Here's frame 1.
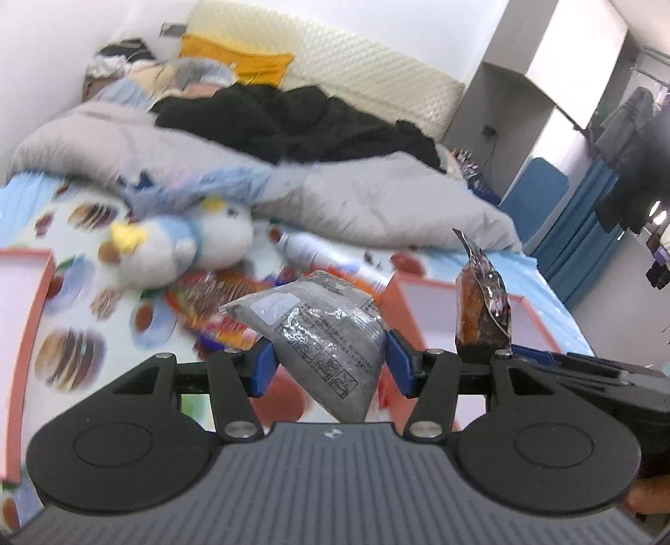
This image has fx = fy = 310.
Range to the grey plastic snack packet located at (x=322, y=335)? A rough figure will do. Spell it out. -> thirteen centimetres
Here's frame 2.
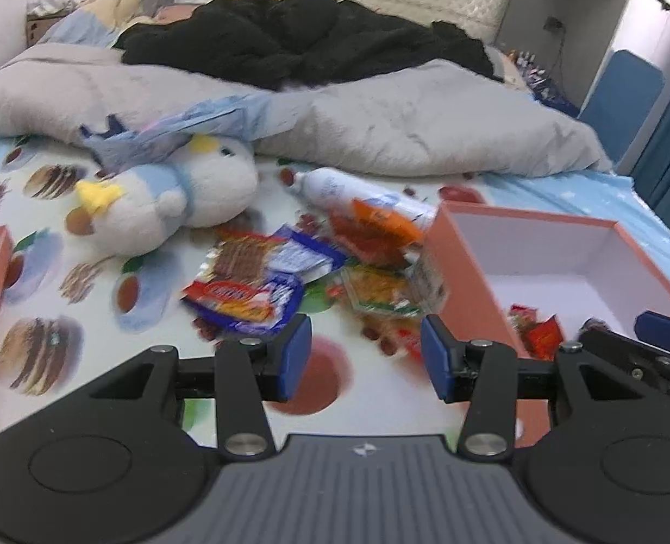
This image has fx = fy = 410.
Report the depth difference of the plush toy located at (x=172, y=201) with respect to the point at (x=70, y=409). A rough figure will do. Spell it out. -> thirty-six centimetres
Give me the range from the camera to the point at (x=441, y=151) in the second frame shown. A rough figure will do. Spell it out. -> sixty-nine centimetres
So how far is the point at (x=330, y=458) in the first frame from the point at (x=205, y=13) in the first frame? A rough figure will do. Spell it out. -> two hundred ten centimetres
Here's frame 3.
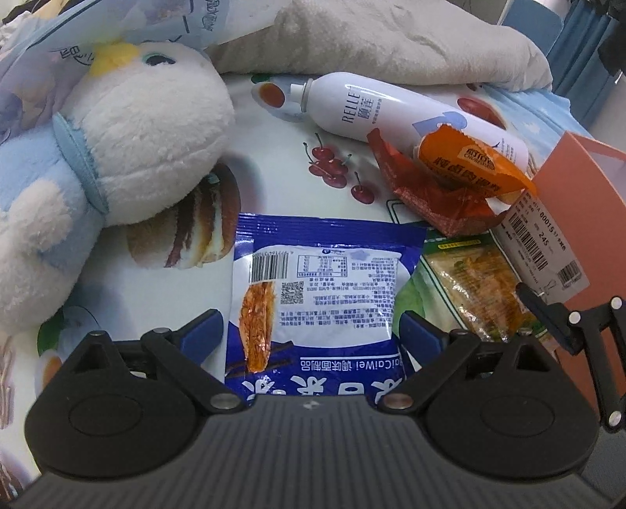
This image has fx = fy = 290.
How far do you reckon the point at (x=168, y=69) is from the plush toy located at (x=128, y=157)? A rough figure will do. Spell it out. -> six centimetres
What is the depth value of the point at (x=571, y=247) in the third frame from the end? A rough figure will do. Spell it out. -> two hundred one centimetres
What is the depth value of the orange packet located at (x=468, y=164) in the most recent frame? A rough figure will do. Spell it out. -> eighteen centimetres
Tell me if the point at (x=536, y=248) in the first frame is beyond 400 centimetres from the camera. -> no
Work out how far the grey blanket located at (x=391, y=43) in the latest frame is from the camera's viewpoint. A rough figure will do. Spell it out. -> twenty-nine centimetres
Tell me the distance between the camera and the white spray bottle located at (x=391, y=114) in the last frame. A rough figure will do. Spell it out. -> twenty-one centimetres
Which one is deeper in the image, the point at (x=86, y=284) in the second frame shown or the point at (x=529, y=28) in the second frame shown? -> the point at (x=529, y=28) in the second frame shown
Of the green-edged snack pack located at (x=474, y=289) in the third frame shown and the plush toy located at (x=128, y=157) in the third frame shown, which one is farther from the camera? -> the green-edged snack pack
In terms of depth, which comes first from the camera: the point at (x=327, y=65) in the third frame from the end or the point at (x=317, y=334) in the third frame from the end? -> the point at (x=317, y=334) in the third frame from the end
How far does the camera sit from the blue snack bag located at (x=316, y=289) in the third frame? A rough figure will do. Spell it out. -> sixteen centimetres
